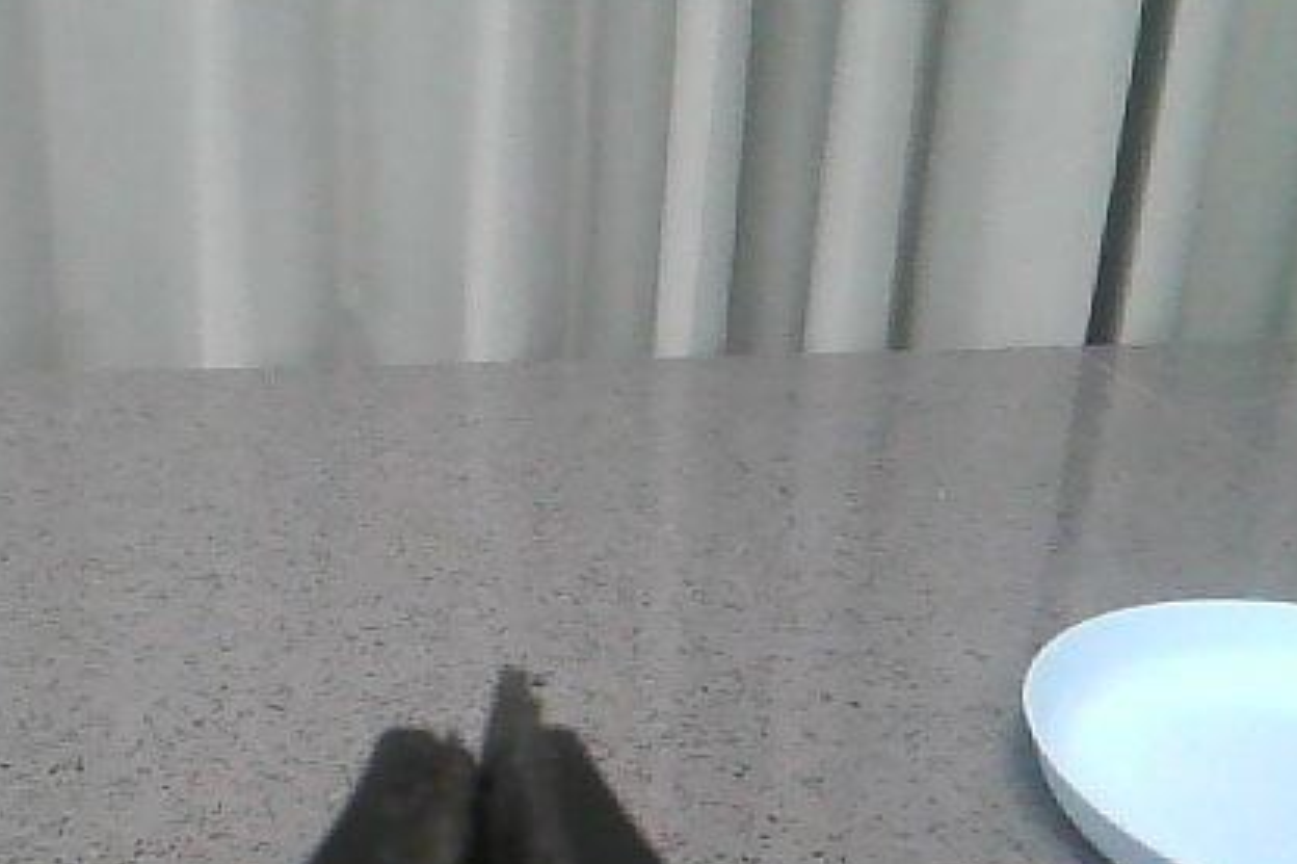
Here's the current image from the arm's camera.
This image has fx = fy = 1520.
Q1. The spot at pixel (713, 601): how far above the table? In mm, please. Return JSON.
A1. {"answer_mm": 0}

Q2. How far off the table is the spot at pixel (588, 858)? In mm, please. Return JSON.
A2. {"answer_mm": 180}

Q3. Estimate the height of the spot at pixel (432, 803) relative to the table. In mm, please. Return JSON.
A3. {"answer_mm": 179}

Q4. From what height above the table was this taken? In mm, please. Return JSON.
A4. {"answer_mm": 238}

